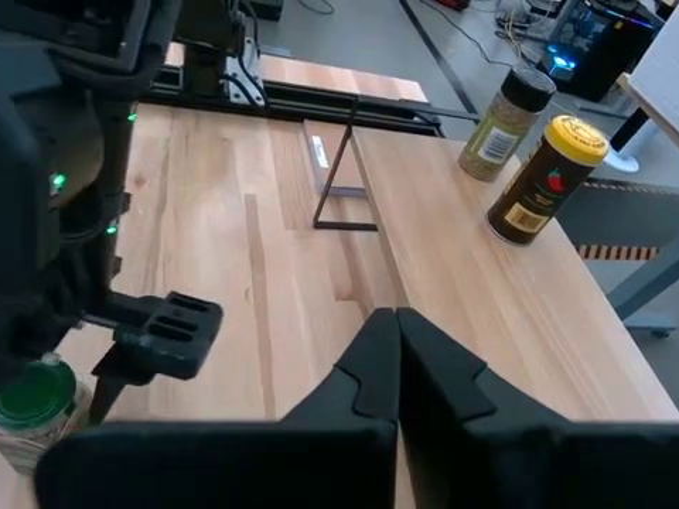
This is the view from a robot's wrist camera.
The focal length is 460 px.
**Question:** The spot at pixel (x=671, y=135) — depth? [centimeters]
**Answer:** ~103.8 centimeters

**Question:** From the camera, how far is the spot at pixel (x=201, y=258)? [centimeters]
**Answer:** ~49.5 centimeters

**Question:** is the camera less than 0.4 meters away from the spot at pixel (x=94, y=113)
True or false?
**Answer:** true

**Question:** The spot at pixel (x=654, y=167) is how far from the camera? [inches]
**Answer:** ~112.3 inches

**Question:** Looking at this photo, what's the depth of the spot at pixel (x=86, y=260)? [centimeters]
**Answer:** ~22.6 centimeters

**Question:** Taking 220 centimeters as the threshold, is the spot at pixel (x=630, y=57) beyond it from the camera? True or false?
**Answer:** true

